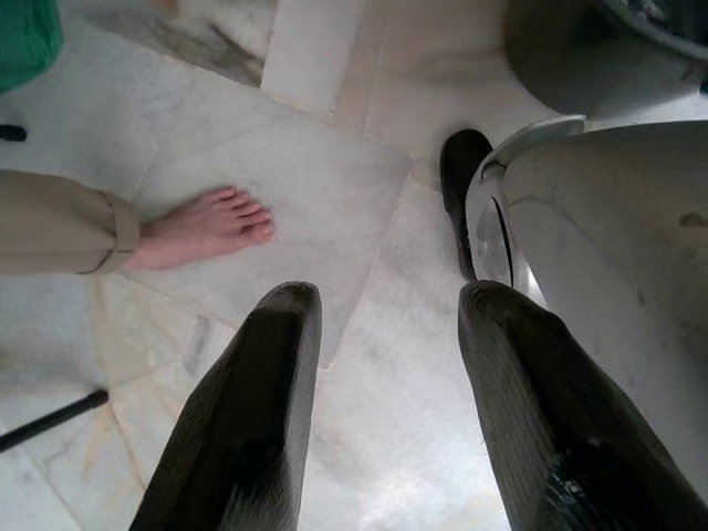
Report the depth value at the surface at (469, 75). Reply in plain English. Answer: Maybe 581 millimeters.
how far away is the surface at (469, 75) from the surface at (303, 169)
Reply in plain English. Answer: That's roughly 252 millimeters.
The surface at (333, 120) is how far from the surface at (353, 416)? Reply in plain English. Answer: The distance is about 414 millimeters.
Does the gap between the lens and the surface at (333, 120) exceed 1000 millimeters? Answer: No.
